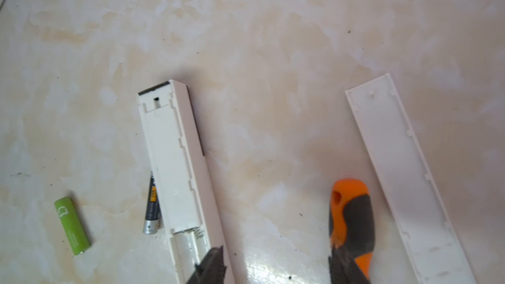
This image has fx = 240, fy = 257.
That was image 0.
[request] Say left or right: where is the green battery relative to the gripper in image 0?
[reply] left
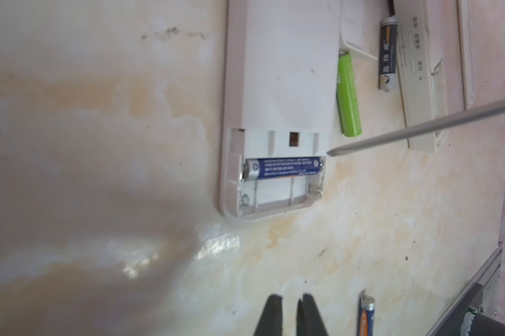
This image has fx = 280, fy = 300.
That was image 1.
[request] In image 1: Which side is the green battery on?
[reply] right
